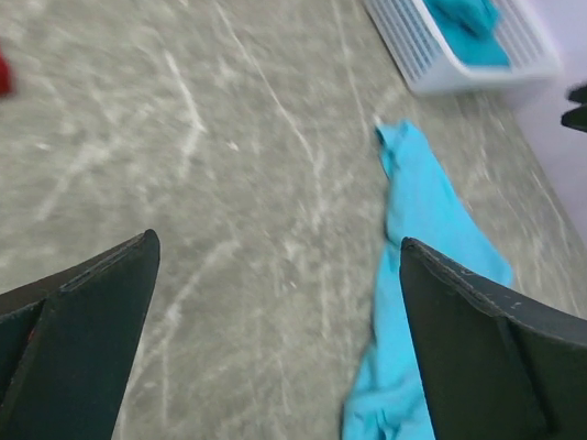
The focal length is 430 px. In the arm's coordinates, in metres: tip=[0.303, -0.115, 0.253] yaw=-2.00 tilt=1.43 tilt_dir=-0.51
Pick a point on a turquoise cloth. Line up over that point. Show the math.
Turquoise cloth: at (387, 420)
Spot straight below the gripper: (139, 354)
Gap right in the image ≈ 0.225 m
Gap up in the image ≈ -0.039 m
Image right, in the arm's axes = (cos(yaw), sin(yaw)) = (cos(-2.00), sin(-2.00)) = (-0.416, -0.909)
Image up, in the arm's axes = (-sin(yaw), cos(yaw)) = (0.909, -0.416)
Move = gap right × image right + gap up × image up = 0.225 × (-0.416, -0.909) + (-0.039) × (0.909, -0.416) = (-0.129, -0.188) m
Target = tip + move = (0.303, -0.115) + (-0.129, -0.188) = (0.174, -0.303) m
Length of the move = √((-0.129)² + (-0.188)²) = 0.228 m
Lined up before the move (within 0.02 m)? 0.228 ≥ 0.02, so no
